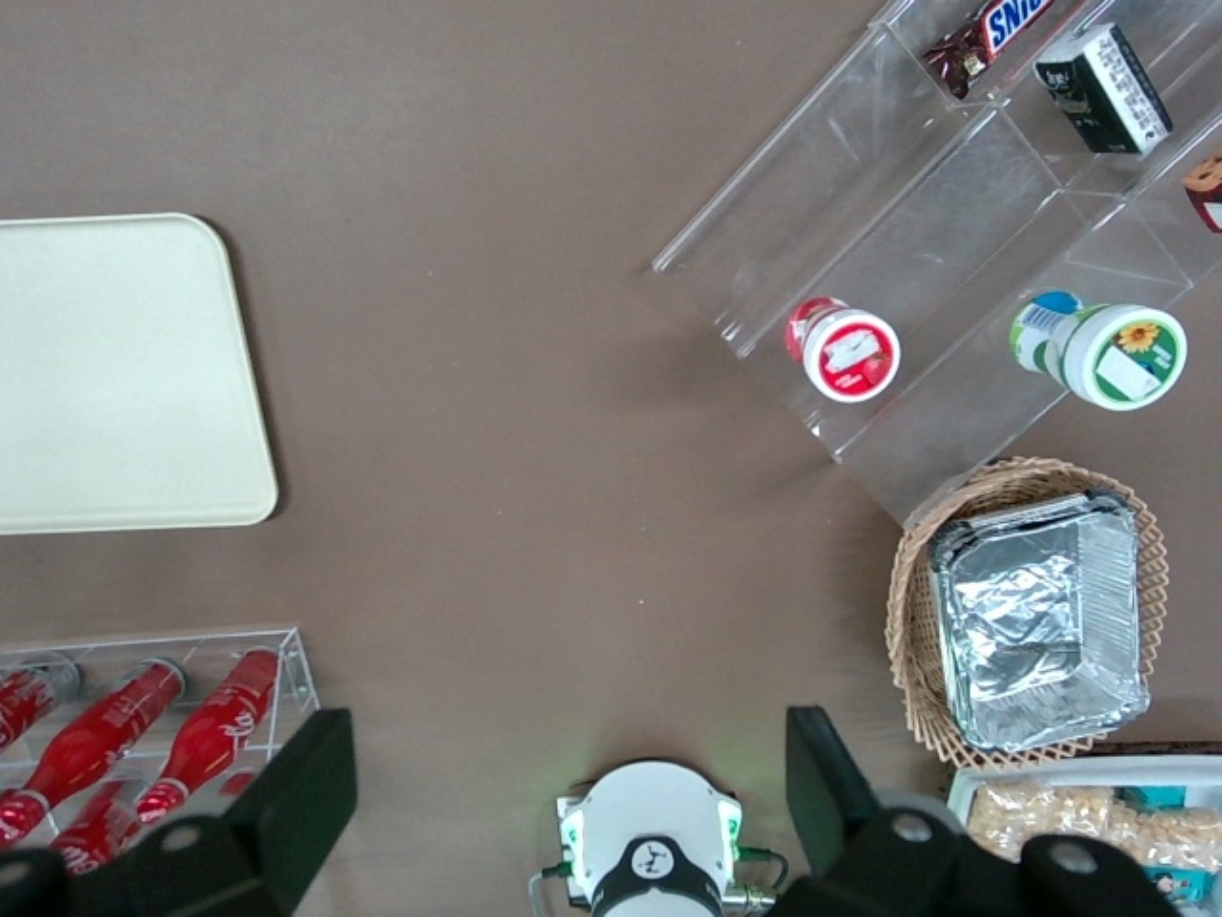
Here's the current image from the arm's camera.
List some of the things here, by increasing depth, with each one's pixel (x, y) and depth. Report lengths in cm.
- white cylindrical container: [848, 354], 41.9 cm
- clear plastic organizer: [890, 193], 57.8 cm
- silver foil package: [1037, 610], 61.6 cm
- wicker basket: [911, 629], 67.4 cm

